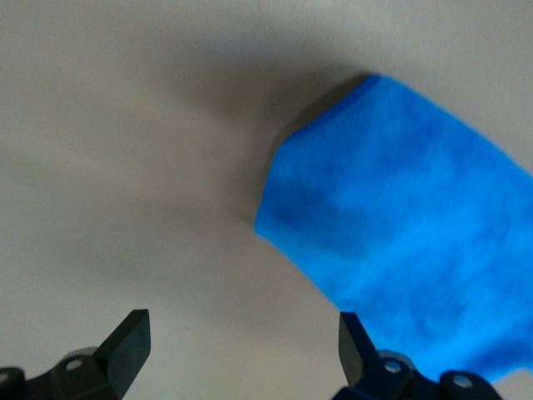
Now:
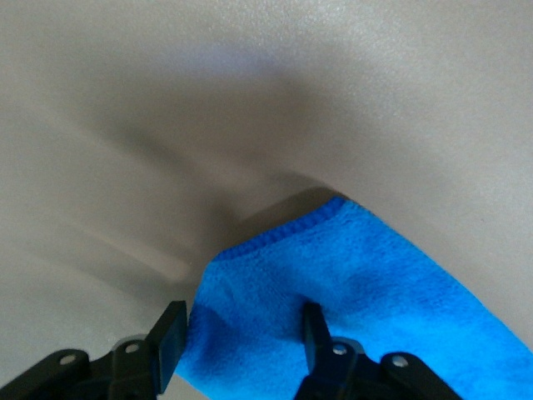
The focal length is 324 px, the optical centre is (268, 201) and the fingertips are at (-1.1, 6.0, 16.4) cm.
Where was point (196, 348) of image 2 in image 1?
[272, 211]
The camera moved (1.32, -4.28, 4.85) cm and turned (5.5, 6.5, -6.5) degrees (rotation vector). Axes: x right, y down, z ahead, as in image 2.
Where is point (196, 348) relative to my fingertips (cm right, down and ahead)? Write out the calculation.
Match in image 1: (272, 211)
Lens distortion: small
With the camera's turn undone = (272, 211) rotated by (-5.5, -6.5, 6.5) degrees = (232, 241)
Disparity in y = 241 - 348 = -107 px
Pixels from centre = 241 - 201 = 40 px
Depth = (focal length * move down - pixels from centre * move ahead) / disparity = (324 * (-4.28) - 40 * 4.85) / (-107) = (-1386.72 - 194) / (-107) = -1580.72 / (-107) = 14.8 cm
Right of the camera = (x - centre x) * depth / focal length = (196 - 268) * 14.8 / 324 = -3.3 cm
Down from the camera = (y - centre y) * depth / focal length = (348 - 201) * 14.8 / 324 = 6.7 cm
Offset = (right, down, depth) - fingertips = (-3.3, 6.7, 14.8) - (-1.1, 6.0, 16.4) = (-2.2, 0.7, -1.6) cm
Would closing now pinch that exact spot? maybe
